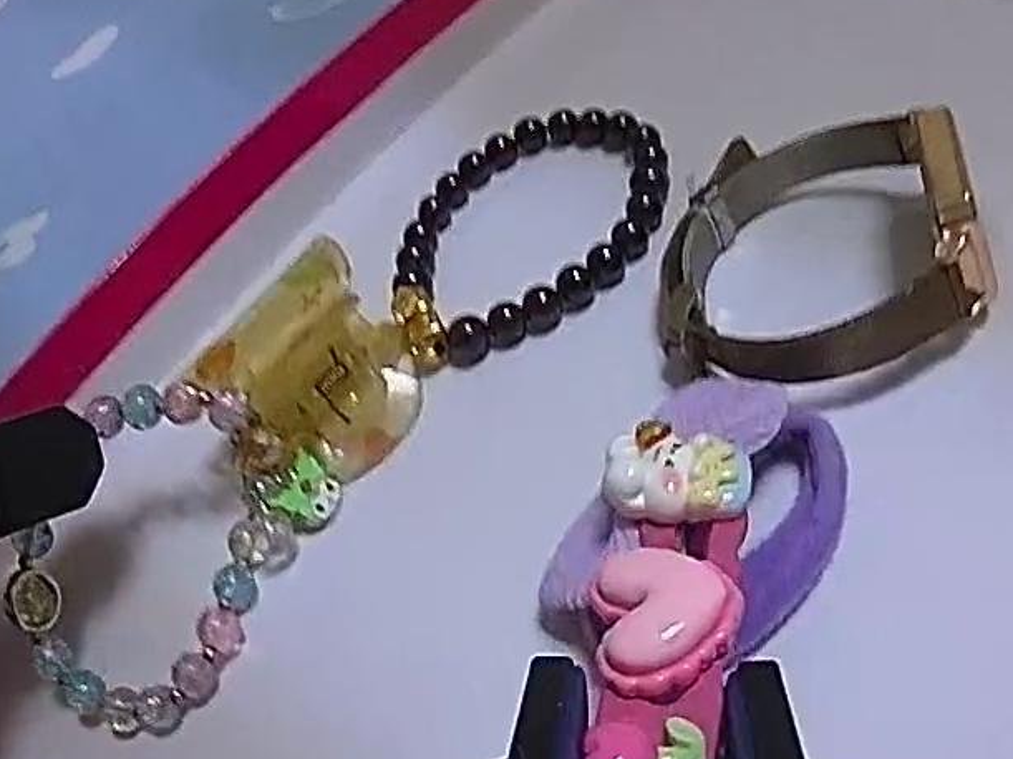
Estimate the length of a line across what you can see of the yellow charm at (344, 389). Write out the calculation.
Physical size ≈ 3.9 cm
Edge pixels: (253, 301), (397, 441)
Size in pixels = √((397 - 253)² + (441 - 301)²) = 201 px
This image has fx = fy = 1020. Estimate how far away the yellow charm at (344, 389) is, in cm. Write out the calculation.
Distance = focal length · physical size / size in pixels = 1020 · 3.9 / 201 = 19.8 cm
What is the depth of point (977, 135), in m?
0.20
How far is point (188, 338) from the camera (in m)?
0.22
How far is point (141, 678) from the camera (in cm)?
17.1
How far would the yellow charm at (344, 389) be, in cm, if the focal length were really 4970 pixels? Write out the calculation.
Distance = focal length · physical size / size in pixels = 4970 · 3.9 / 201 = 96.4 cm
